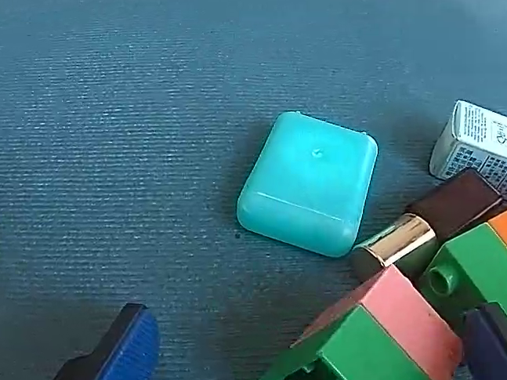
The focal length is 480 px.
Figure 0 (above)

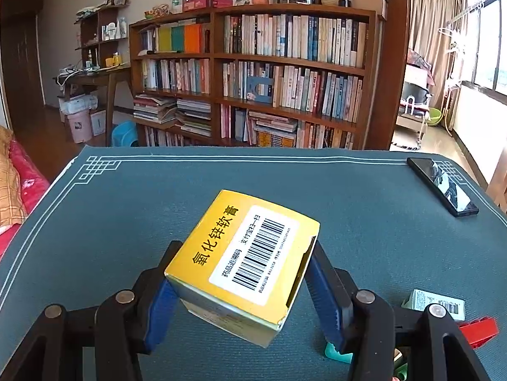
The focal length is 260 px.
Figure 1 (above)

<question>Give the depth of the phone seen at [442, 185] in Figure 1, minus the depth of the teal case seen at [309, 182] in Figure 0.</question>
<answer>7.4in</answer>
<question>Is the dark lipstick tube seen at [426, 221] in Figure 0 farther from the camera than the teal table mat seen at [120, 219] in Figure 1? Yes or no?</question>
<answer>no</answer>
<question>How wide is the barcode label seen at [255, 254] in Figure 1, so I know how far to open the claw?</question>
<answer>0.8in</answer>
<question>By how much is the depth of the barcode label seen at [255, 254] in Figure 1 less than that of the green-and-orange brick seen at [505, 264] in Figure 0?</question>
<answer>1.7in</answer>
